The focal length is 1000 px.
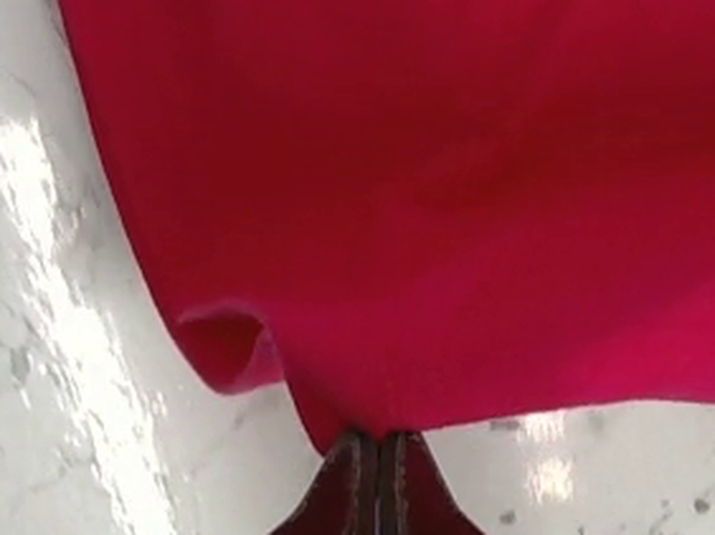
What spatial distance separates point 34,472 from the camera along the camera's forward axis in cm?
27.7

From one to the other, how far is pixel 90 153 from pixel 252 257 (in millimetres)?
50

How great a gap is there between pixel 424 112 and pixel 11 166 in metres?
0.109

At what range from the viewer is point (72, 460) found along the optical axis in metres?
0.279

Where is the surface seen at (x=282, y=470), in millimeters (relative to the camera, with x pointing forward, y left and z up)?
(294, 22, -60)

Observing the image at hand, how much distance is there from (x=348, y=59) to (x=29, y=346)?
0.115m

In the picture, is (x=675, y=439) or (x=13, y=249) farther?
(x=675, y=439)

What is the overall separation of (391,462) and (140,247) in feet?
0.509

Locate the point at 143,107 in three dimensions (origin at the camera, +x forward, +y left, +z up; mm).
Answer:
(257, 54, 40)

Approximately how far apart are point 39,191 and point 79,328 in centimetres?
3.8

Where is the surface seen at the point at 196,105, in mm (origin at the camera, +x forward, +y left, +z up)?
(261, 41, 42)

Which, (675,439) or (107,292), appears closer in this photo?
(107,292)

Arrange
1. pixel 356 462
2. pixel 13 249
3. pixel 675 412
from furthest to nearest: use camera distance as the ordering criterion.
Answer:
pixel 675 412, pixel 13 249, pixel 356 462

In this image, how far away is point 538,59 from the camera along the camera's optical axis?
0.905ft

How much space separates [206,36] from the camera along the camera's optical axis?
259mm

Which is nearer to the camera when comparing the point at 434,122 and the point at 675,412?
the point at 434,122

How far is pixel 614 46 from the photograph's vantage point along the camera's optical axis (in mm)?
279

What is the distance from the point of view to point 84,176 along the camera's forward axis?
0.261m

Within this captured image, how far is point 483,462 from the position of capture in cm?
30.7

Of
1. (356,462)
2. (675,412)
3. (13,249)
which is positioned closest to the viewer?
(356,462)

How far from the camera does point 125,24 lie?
252 mm

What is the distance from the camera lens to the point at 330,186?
26.7 centimetres

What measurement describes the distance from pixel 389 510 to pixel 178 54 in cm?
17.8
